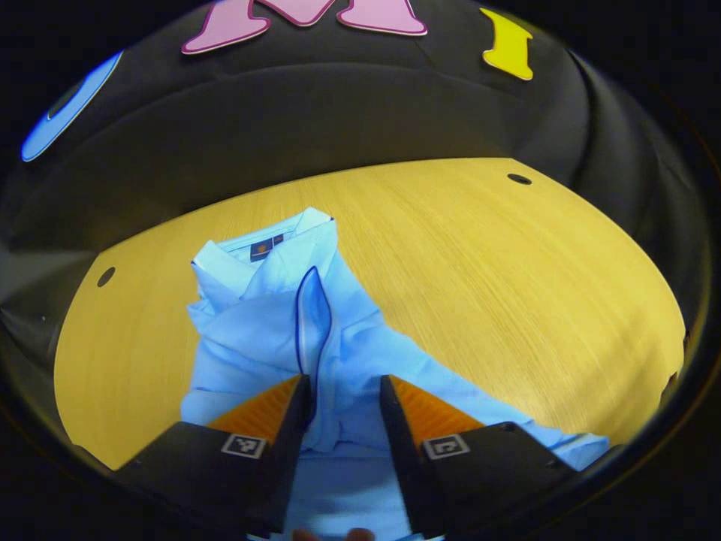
Which sits further from the lens, the yellow wooden table at pixel [505, 248] or the point at [430, 340]? yellow wooden table at pixel [505, 248]
Which sits further from the lens, the point at [197, 191] or the light blue cotton shirt at pixel [257, 331]? point at [197, 191]
Which sits further from the lens, the point at [206, 397] or the point at [410, 297]? point at [410, 297]
Which sits further from the lens, the point at [411, 299] or the point at [432, 196]? point at [432, 196]
What depth does the camera see the point at [333, 182] at? Report lengths in centimeters. Just the number. 36.7
I need the actual distance from the yellow wooden table at pixel [505, 248] to the light blue cotton shirt at pixel [257, 331], not the on-screen one. Report lengths in centimeters. Just the number. 25.7
